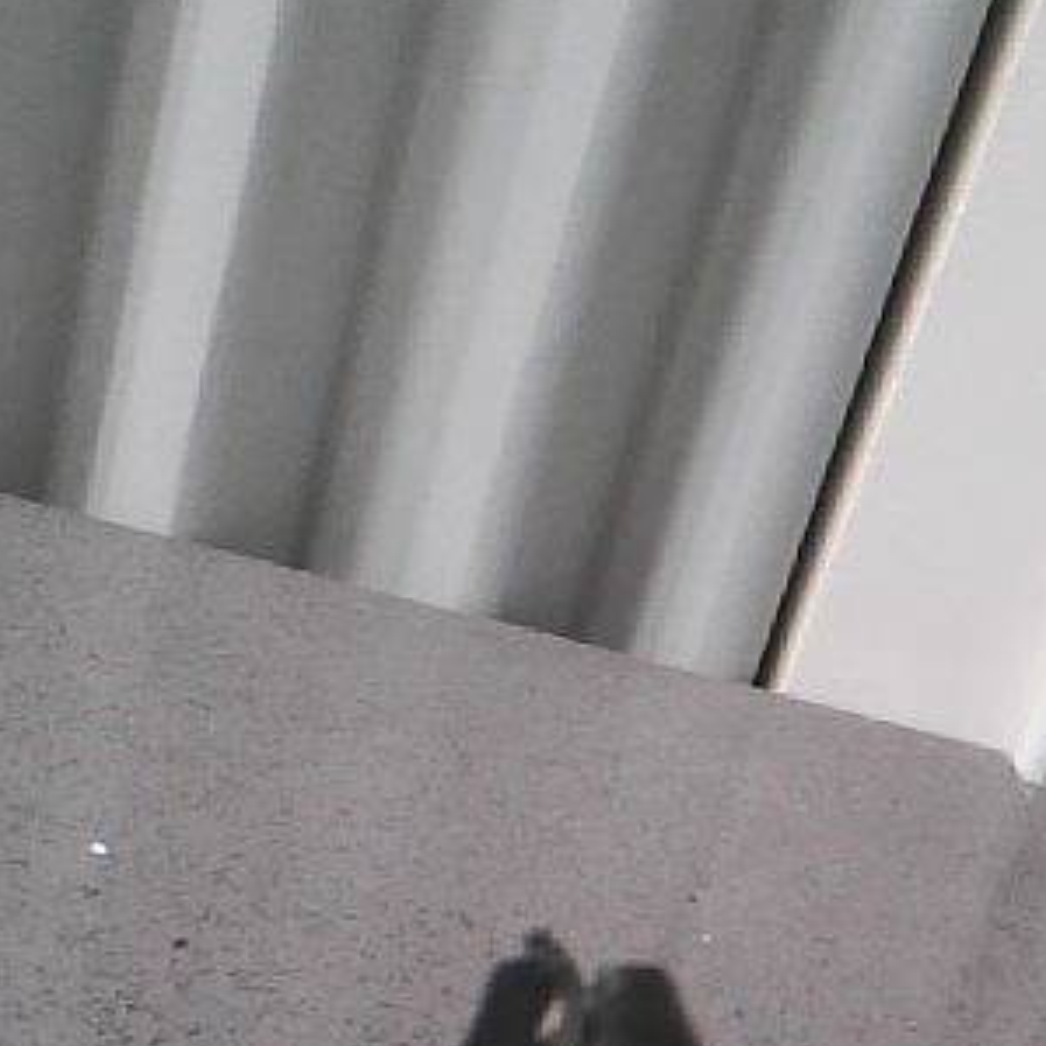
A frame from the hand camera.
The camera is 0.29 meters above the floor.
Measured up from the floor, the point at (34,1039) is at 0.00 meters.
